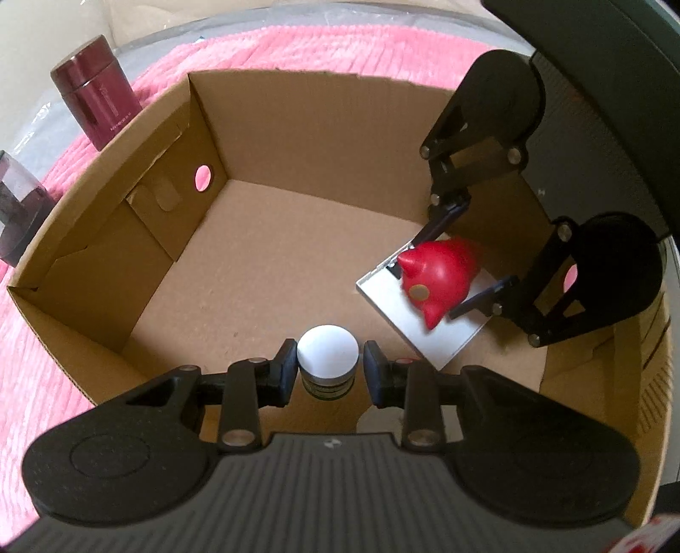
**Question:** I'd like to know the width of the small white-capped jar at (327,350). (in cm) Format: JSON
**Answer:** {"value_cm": 3}

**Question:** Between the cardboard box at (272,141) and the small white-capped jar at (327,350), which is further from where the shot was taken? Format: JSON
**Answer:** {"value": "cardboard box"}

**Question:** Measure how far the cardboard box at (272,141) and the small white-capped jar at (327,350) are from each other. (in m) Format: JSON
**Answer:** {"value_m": 0.18}

